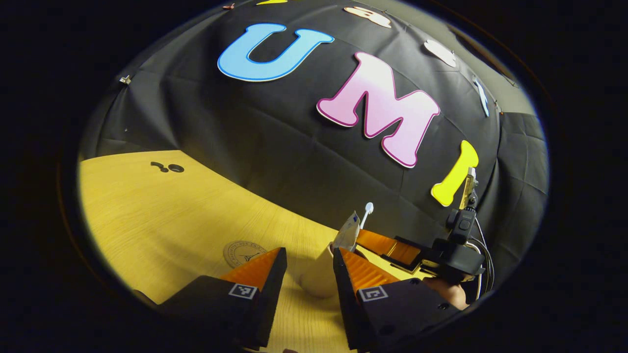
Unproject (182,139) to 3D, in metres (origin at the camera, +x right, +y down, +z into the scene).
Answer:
(-0.490, -0.170, 0.414)

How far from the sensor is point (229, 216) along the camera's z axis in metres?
0.299

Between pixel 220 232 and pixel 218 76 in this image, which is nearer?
pixel 220 232

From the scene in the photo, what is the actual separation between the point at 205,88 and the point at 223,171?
34.1cm

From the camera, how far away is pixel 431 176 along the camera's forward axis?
1.498 feet

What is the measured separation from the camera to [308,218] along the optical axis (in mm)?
537

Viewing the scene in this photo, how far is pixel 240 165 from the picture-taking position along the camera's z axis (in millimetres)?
467

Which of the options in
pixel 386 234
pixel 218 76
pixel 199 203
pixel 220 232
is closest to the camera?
pixel 220 232

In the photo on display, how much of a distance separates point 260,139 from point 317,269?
0.394 m

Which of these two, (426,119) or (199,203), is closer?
(199,203)

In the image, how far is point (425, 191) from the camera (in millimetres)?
479

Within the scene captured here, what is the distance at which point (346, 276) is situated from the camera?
92mm

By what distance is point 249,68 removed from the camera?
316 millimetres

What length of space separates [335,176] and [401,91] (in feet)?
1.228

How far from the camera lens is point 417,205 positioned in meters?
0.501

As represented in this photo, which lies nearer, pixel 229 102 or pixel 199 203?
pixel 199 203

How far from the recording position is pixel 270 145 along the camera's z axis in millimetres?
427

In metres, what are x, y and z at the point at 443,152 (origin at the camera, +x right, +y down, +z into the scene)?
(0.479, -0.115, 0.425)

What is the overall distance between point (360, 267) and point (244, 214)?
315mm

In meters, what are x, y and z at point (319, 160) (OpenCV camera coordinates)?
(0.015, -0.061, 0.440)

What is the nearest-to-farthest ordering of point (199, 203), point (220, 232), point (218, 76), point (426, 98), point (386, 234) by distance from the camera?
1. point (220, 232)
2. point (199, 203)
3. point (218, 76)
4. point (426, 98)
5. point (386, 234)

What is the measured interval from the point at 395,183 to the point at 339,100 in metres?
0.338

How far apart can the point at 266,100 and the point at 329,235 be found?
48.8cm
